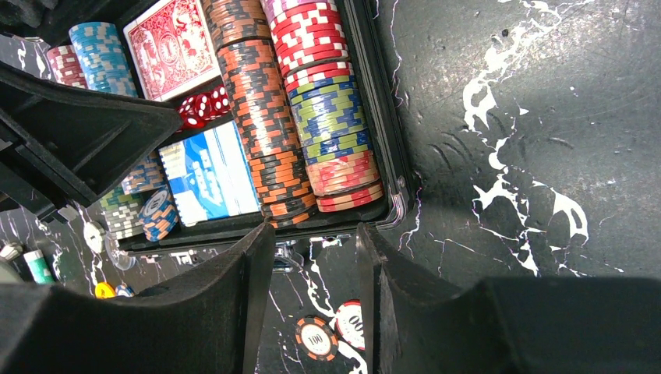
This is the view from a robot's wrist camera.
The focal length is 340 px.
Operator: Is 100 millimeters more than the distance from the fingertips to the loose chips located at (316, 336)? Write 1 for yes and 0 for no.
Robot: 0
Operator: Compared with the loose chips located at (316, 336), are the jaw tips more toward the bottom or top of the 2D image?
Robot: top
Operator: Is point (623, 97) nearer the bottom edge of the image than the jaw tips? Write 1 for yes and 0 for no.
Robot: 0
